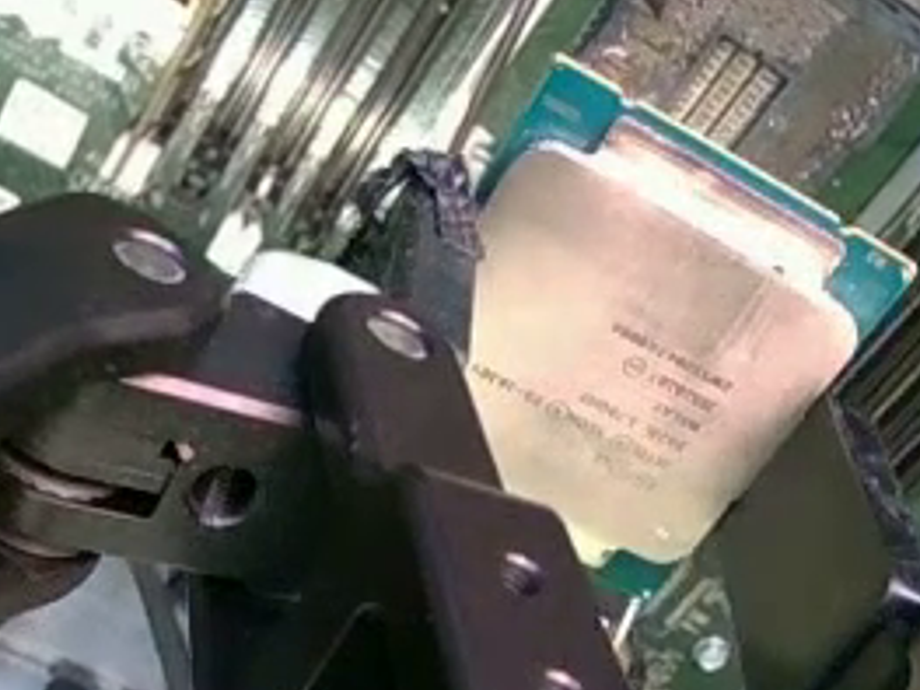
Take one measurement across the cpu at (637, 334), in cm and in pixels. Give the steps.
True span ≈ 4.1 cm
Edge pixels: (481, 240), (793, 428)
Span in the image = √((793 - 481)² + (428 - 240)²) = 364 px
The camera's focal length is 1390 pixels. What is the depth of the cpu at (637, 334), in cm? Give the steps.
Distance from the camera = focal length × true span / span in the image = 1390 × 4.1 / 364 = 15.7 cm
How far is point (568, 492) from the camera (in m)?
0.161
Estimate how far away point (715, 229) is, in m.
0.145
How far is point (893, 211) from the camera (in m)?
0.243
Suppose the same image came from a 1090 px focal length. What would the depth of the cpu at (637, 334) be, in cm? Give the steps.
Distance from the camera = focal length × true span / span in the image = 1090 × 4.1 / 364 = 12.3 cm
